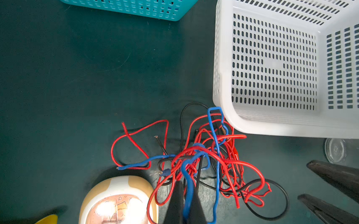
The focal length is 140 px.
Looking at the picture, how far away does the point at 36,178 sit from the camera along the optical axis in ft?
0.660

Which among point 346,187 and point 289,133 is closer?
point 346,187

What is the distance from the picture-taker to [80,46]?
224 mm

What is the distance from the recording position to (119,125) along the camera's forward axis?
0.752ft

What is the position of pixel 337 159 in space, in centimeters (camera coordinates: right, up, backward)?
(36.3, -10.2, -32.0)

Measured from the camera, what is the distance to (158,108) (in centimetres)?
24.4

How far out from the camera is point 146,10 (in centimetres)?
22.3

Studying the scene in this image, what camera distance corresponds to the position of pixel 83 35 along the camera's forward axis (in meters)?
0.226

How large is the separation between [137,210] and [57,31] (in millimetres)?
275

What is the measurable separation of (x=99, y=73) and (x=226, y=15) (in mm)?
200

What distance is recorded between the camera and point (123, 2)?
0.667 feet

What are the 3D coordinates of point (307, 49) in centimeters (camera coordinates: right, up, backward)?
(29.7, 13.7, -32.1)

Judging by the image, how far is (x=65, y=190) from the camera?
0.682 feet

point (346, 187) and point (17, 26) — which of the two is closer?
point (346, 187)

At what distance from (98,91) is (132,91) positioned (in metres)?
0.051

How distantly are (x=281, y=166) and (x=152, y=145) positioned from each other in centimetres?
26.7

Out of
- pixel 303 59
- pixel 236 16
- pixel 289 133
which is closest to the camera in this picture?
pixel 289 133
